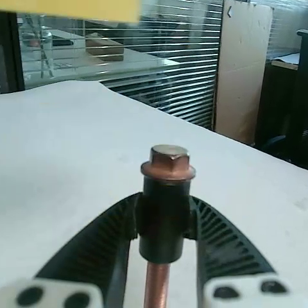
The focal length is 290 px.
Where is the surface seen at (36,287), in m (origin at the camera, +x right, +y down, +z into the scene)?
(-0.030, 0.034, 0.077)

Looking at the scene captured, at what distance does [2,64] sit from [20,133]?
0.302 metres

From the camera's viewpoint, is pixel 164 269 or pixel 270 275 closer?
pixel 270 275

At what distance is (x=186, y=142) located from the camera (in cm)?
47.5

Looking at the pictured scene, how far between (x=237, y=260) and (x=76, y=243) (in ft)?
0.173

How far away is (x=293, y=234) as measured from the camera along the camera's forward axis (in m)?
0.299

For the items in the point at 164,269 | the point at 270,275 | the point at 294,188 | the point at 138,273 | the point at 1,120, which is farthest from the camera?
the point at 1,120

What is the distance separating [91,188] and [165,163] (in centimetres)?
25.0

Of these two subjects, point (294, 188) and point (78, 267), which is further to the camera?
point (294, 188)

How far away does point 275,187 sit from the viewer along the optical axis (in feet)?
1.227

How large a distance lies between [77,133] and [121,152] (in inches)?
3.76

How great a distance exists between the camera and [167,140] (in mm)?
476

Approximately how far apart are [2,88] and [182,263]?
2.043ft

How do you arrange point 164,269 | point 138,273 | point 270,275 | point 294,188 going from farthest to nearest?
point 294,188 → point 138,273 → point 164,269 → point 270,275

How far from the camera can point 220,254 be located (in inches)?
3.59

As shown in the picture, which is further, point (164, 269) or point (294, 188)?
point (294, 188)

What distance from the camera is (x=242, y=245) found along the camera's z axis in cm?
9.5

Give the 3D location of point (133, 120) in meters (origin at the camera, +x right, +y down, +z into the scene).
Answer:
(-0.038, -0.062, 0.544)

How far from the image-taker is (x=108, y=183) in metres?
0.362

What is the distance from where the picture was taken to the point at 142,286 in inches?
9.58

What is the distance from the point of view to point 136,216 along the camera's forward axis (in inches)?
4.92

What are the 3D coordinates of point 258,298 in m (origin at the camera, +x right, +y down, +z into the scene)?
(0.026, 0.036, 0.071)

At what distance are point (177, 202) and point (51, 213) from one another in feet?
0.748
